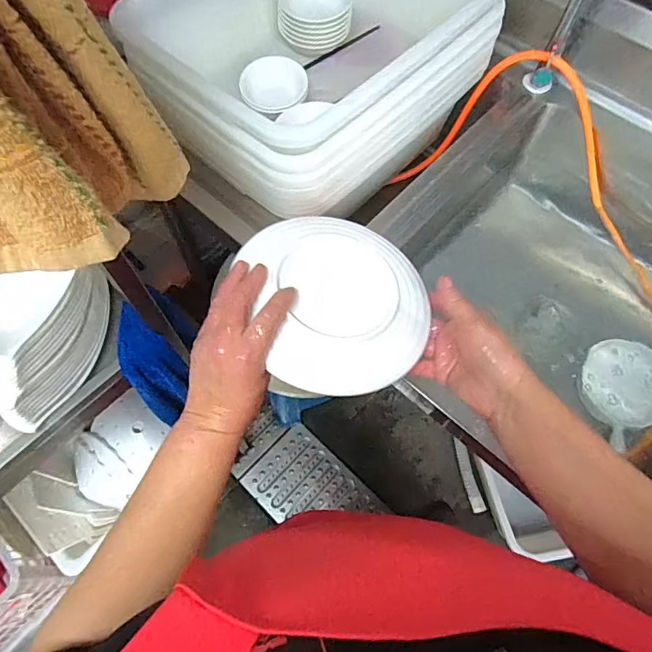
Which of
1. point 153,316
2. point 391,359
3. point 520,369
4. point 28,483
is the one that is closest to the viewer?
point 520,369

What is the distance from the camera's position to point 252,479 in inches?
50.49

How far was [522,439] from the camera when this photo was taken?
374 mm

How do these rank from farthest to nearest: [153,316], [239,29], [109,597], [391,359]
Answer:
[239,29] > [153,316] > [391,359] > [109,597]

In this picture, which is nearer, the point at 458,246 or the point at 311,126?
the point at 311,126

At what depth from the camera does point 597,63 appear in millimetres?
832

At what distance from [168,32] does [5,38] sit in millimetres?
566

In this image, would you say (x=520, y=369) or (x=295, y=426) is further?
(x=295, y=426)

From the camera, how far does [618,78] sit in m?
0.834

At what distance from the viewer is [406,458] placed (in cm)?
133.6

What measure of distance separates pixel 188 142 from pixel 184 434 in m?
0.520

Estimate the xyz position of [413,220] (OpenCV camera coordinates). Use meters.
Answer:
(0.136, -0.165, 0.711)

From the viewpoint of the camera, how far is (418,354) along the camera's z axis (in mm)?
441

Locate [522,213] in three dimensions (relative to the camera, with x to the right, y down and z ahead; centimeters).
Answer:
(39.9, -22.9, 93.0)

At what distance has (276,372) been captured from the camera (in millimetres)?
404

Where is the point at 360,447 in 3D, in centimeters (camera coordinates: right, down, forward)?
(10.2, 35.8, 134.3)

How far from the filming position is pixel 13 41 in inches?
10.97

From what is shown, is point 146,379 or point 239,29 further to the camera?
point 239,29

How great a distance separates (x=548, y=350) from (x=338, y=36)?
67.7 cm

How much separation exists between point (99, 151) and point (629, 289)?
2.940ft

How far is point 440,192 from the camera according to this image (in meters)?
0.738

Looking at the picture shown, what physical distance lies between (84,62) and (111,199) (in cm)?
10.2

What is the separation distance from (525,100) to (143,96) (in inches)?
28.07
